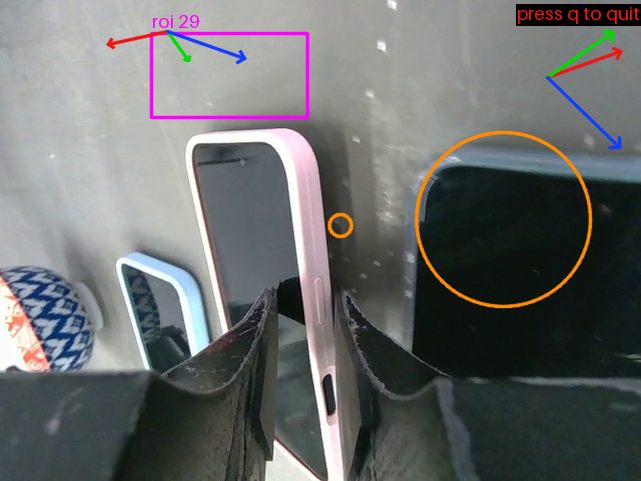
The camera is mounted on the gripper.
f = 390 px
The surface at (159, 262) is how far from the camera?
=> 232 mm
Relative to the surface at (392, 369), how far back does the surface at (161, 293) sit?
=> 154 mm
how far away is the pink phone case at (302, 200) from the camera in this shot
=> 127 mm
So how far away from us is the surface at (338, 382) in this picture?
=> 134 mm
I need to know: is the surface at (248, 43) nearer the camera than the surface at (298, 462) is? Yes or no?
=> Yes
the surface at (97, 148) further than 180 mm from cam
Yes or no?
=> Yes
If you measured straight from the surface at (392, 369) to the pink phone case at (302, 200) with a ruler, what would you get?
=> 66 mm
